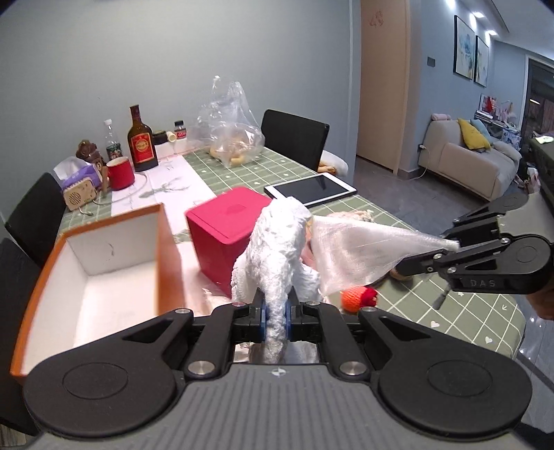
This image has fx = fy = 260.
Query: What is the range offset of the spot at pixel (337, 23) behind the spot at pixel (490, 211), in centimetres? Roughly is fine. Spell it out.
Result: ninety-four centimetres
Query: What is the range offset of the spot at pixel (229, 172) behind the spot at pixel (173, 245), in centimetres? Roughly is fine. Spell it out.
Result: thirty-nine centimetres
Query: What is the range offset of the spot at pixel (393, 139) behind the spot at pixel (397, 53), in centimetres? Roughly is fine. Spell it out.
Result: fifty-two centimetres
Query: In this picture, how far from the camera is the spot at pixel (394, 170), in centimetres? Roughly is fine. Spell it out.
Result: two hundred fifty-five centimetres
